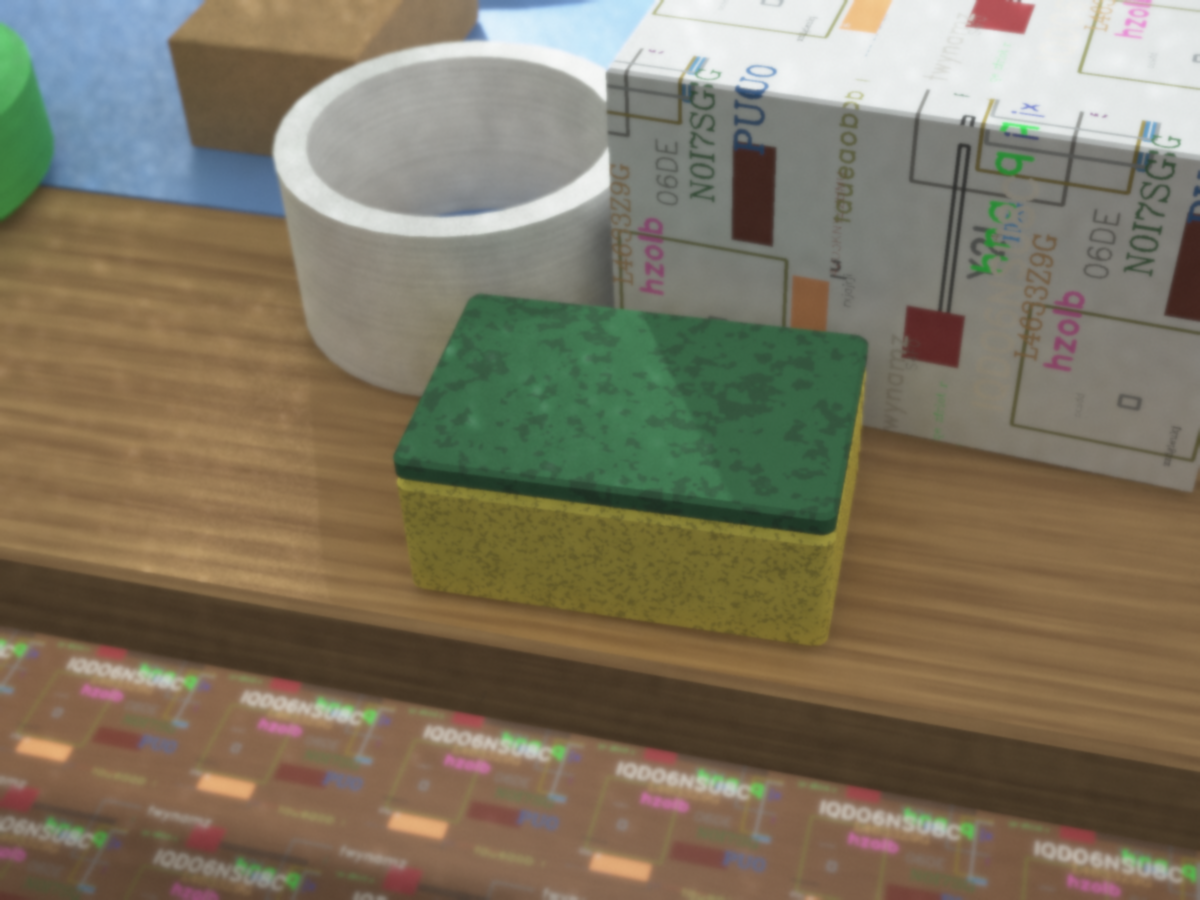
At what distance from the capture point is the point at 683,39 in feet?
1.195

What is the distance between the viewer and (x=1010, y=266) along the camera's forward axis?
1.155 feet

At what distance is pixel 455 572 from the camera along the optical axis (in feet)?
1.163

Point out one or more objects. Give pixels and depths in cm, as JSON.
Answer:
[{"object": "sponge", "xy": [636, 466], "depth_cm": 33.2}]

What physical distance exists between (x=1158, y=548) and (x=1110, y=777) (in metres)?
0.059

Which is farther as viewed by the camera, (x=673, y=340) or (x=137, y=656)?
(x=137, y=656)

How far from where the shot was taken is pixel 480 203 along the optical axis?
470mm

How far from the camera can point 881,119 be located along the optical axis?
34.1 centimetres

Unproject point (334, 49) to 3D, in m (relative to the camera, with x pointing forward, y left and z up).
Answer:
(0.469, 0.075, 0.113)

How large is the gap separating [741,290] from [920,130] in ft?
0.200

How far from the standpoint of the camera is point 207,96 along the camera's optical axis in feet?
1.600

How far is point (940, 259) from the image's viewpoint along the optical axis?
0.357m

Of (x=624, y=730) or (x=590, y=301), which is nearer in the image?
(x=624, y=730)

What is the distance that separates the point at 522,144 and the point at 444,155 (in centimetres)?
2.2

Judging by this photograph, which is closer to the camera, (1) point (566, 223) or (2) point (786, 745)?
(2) point (786, 745)

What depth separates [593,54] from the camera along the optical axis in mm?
536

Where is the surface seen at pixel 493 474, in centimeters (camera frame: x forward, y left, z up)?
(33.3, 2.1, -0.5)

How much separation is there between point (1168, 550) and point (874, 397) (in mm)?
73
